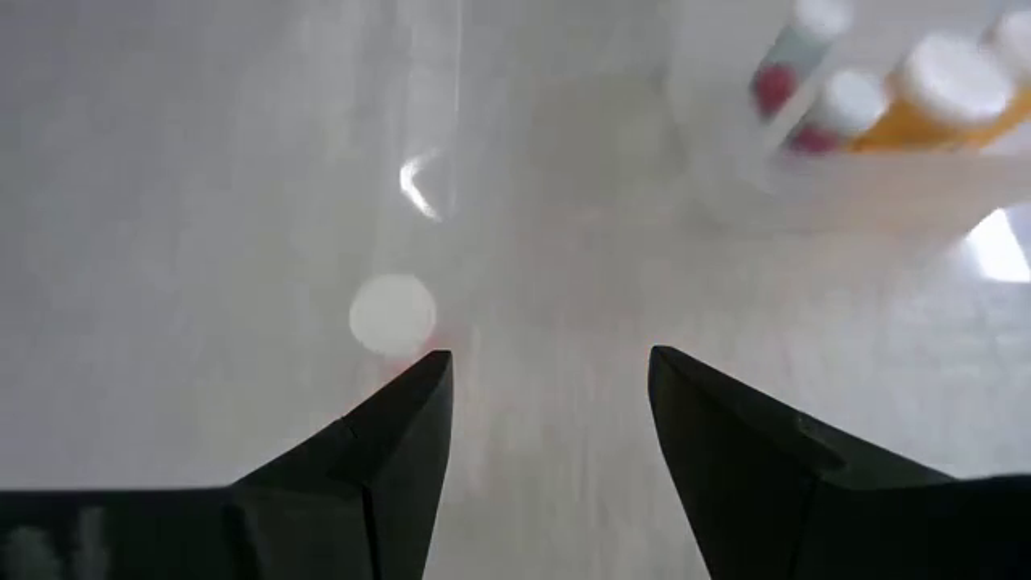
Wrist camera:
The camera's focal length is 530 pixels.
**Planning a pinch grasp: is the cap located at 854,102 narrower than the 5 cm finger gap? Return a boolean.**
true

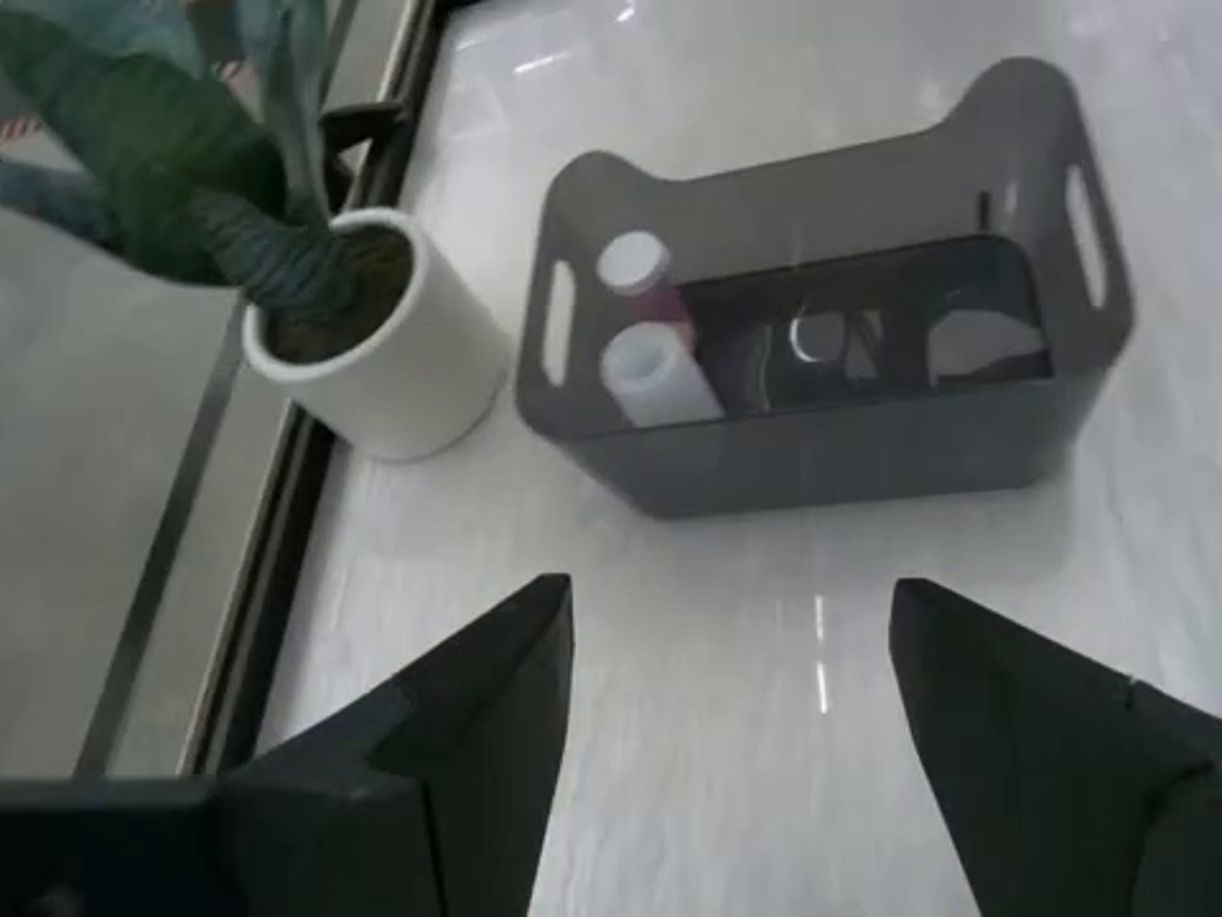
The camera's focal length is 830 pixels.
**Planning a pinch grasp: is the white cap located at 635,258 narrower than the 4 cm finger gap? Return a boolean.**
true

